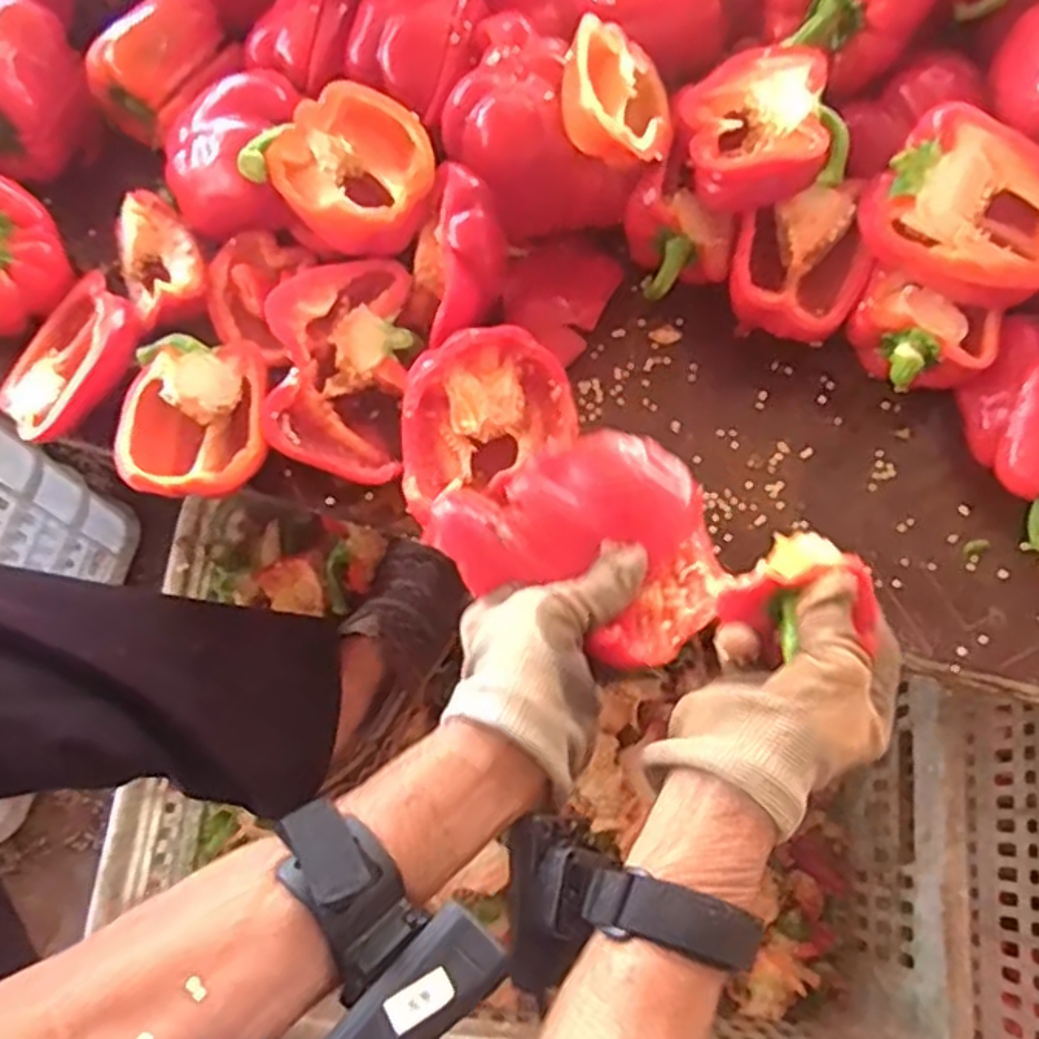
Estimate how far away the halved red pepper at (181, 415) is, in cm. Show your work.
Opposite edges: (178, 333), (178, 498)
True span ≈ 9.5 cm
Span in the image = 498 - 333 = 165 px
Focal length ≈ 880 px
Depth = focal length × true span / span in the image = 880 × 9.5 / 165 = 50.7 cm
